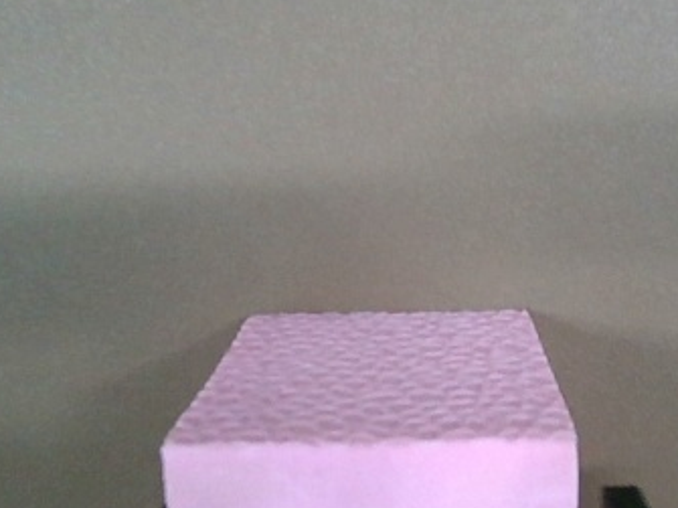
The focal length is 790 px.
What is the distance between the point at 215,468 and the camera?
4.31 inches

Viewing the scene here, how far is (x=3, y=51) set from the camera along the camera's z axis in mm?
164

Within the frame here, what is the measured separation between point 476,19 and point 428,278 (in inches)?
2.10

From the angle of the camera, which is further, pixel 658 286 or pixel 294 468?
pixel 658 286

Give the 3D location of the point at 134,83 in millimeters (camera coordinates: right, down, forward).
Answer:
(-40, -34, 161)

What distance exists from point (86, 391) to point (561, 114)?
4.55 inches

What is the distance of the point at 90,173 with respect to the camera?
16.6cm

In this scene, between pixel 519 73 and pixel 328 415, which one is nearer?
pixel 328 415

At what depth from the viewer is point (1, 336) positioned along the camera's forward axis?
0.579 feet

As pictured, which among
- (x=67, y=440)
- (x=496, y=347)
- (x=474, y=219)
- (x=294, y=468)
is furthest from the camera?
(x=67, y=440)

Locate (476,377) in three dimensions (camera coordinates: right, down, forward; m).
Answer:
(0.023, 0.020, 0.126)

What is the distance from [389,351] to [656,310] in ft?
0.206

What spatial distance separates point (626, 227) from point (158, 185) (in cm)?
9.6

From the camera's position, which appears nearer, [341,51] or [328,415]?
[328,415]

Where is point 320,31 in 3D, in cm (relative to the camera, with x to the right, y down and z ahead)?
(-0.3, -4.4, 15.5)

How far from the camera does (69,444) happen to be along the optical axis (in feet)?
0.591

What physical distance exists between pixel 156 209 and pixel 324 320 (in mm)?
41

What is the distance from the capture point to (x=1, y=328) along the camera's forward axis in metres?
0.176

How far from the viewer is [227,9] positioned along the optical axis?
6.16 inches

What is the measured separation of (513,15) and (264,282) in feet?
0.243

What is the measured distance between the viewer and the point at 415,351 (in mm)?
139

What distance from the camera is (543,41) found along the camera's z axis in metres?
0.151

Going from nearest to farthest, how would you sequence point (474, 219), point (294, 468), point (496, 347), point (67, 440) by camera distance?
1. point (294, 468)
2. point (496, 347)
3. point (474, 219)
4. point (67, 440)
